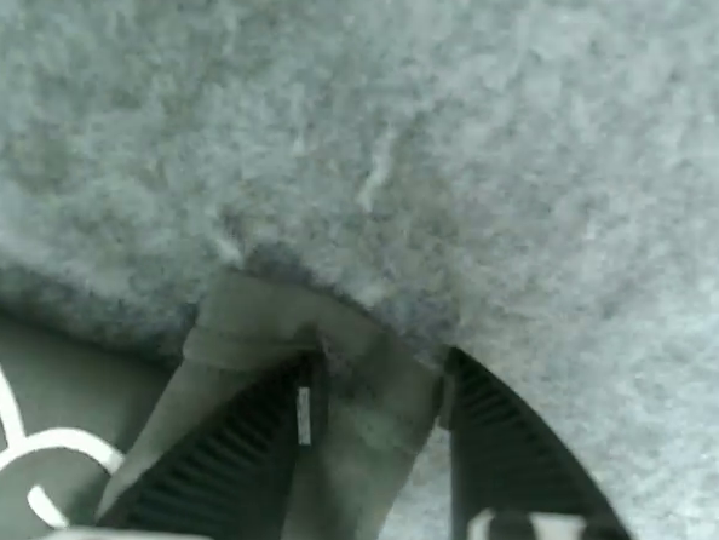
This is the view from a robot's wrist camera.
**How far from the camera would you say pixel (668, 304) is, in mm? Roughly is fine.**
124

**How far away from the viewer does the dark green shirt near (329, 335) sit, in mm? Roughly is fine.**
113

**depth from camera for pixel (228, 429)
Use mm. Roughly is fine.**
101

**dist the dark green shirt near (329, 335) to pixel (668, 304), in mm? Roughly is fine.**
77

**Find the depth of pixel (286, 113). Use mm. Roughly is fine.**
93

